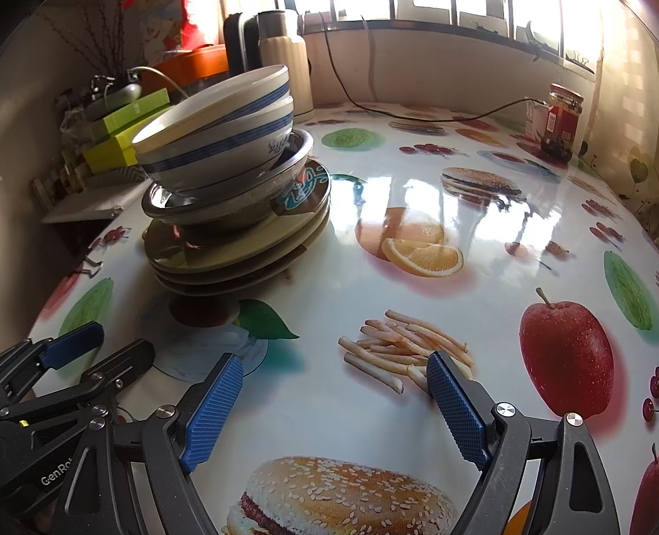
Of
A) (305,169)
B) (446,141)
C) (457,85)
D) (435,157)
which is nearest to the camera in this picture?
(305,169)

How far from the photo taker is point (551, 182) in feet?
0.79

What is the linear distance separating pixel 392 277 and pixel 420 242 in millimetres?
40

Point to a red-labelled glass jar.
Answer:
(560,122)

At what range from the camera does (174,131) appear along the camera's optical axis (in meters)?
0.10

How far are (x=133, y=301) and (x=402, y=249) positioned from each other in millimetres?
204

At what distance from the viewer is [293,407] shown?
0.11 metres

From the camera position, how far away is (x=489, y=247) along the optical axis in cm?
16.8

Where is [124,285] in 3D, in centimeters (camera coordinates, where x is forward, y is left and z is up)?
(18.2, 17.8, -1.2)

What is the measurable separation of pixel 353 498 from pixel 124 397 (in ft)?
0.45

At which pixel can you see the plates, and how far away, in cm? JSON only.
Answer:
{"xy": [229, 257], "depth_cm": 13.6}

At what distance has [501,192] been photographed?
0.22 meters

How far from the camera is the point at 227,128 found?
113 mm

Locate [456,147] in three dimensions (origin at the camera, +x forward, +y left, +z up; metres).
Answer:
(0.310, -0.171, 0.167)

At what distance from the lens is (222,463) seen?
3.49 inches

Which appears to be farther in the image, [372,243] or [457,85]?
[457,85]

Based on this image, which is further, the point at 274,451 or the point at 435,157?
the point at 435,157

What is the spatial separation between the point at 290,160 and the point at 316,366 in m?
0.11

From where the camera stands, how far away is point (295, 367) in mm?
123
